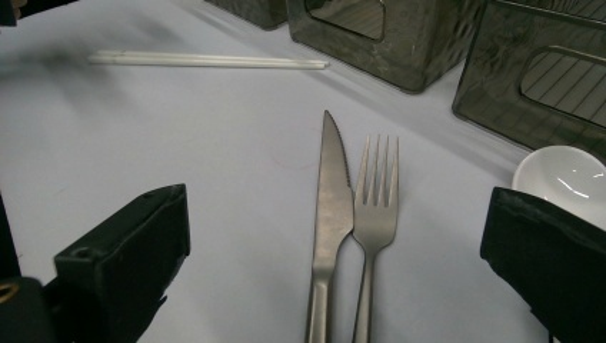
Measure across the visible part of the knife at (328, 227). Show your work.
Actual size ~ 1.8 cm
Endpoints: (316, 227), (350, 229)
Apparent size = sqrt((350 - 316)**2 + (229 - 227)**2) = 34 px
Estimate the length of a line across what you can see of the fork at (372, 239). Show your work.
Actual size ~ 1.8 cm
Endpoints: (356, 239), (391, 241)
Apparent size = sqrt((391 - 356)**2 + (241 - 239)**2) = 35 px
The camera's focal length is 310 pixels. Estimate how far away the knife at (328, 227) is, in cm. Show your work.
Distance = focal length * actual size / apparent size = 310 * 1.8 / 34 = 16.4 cm
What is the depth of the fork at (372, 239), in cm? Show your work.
Distance = focal length * actual size / apparent size = 310 * 1.8 / 35 = 15.9 cm
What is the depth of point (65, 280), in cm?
5.1
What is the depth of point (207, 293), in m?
0.152
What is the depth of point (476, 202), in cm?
16.6
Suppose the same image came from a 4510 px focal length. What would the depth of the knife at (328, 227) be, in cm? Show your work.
Distance = focal length * actual size / apparent size = 4510 * 1.8 / 34 = 238.8 cm
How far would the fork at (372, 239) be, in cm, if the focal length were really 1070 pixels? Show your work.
Distance = focal length * actual size / apparent size = 1070 * 1.8 / 35 = 55.0 cm
